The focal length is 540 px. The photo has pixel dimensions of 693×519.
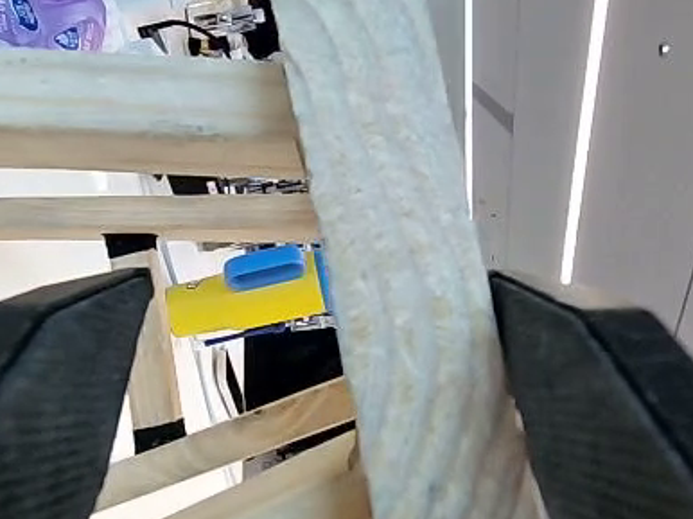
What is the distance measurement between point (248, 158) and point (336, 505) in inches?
2.71

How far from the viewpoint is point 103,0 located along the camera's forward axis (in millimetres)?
407

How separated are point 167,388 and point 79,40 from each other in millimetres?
300

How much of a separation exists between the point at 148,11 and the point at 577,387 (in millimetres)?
726

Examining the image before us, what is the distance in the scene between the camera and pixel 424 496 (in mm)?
87

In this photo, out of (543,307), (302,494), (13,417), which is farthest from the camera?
(302,494)

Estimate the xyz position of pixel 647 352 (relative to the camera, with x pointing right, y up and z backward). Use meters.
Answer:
(0.035, -0.011, -0.066)

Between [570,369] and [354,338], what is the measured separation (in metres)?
0.032

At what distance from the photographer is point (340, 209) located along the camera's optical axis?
0.091 meters

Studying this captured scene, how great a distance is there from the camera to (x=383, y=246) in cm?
9.1

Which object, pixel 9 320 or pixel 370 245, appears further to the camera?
pixel 370 245

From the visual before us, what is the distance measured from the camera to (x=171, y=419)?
0.724 ft

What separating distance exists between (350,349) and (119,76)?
64 mm

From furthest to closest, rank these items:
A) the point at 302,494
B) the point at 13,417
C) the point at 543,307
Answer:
the point at 302,494
the point at 543,307
the point at 13,417

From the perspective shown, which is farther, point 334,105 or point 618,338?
point 334,105

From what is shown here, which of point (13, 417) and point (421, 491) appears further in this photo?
point (421, 491)

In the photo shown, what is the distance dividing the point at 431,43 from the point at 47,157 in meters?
0.077

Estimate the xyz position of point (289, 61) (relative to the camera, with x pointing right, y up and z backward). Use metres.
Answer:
(-0.010, 0.034, -0.093)

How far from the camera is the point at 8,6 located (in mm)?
367

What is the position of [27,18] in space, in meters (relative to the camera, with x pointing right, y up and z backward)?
(-0.229, 0.173, -0.373)

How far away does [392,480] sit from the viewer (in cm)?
8.6

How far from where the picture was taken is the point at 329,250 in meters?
0.090

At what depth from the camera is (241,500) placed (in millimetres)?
105
